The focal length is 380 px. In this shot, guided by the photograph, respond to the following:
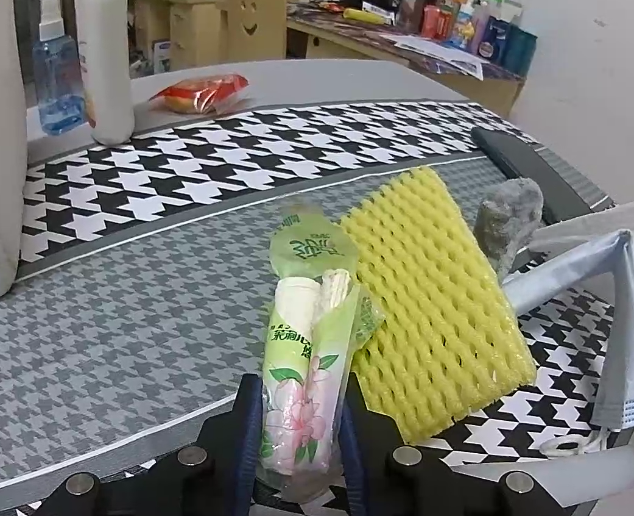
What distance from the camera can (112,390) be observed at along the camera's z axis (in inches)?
4.81

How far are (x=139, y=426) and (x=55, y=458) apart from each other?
3.7cm

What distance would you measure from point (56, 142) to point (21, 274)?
0.16m

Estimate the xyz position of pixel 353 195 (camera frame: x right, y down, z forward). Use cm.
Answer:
(2.4, -4.1, 24.1)

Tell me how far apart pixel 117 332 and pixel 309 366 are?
87 millimetres

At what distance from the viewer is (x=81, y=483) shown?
0.190 ft

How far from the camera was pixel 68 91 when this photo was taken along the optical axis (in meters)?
0.25

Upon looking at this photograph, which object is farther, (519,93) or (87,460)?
(519,93)

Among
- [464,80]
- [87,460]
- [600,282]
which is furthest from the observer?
[464,80]

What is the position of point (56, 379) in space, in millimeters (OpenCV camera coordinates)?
(-105, 47, 119)

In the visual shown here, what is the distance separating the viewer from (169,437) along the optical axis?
11.4 centimetres

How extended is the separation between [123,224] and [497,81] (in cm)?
101.3

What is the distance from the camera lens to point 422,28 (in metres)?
0.99

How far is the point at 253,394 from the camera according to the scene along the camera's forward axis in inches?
4.08

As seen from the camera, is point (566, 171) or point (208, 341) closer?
point (208, 341)

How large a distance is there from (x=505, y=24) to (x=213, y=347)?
1199 millimetres

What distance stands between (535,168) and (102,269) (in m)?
0.37

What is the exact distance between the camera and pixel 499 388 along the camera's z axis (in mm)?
98

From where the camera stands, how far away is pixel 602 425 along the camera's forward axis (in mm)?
134

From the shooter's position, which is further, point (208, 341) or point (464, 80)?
point (464, 80)

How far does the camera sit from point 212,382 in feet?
0.44

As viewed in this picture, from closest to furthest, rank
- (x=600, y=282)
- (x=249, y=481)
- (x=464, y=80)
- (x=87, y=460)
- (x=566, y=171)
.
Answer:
(x=249, y=481) → (x=87, y=460) → (x=600, y=282) → (x=566, y=171) → (x=464, y=80)

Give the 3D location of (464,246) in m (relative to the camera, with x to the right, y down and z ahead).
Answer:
(0.054, -0.005, 0.131)
